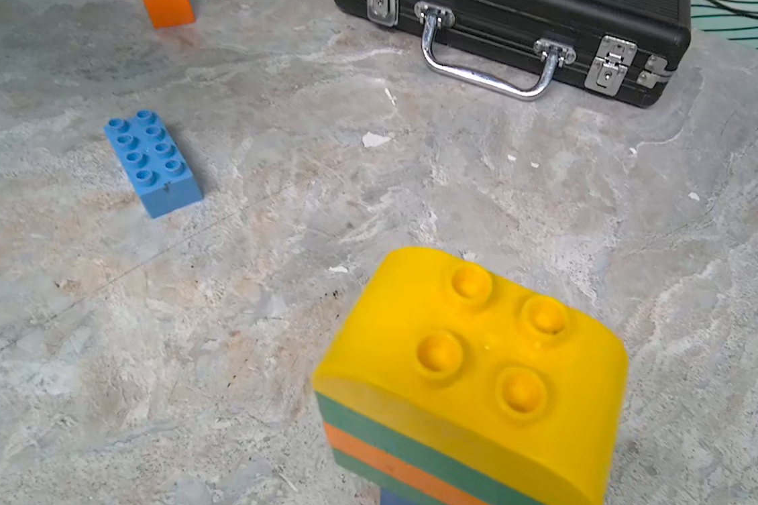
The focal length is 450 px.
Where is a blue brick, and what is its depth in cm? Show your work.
Position in the image: (159, 174)
Edge pixels: (130, 118), (177, 208)
Span in pixels = √((177 - 130)² + (208 - 118)²) = 102 px
Real span ≈ 6.6 cm
Distance = focal length × real span / span in pixels = 450 × 6.6 / 102 = 29.1 cm
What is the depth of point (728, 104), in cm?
42.0
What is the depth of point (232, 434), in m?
0.219
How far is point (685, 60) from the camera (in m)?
0.448
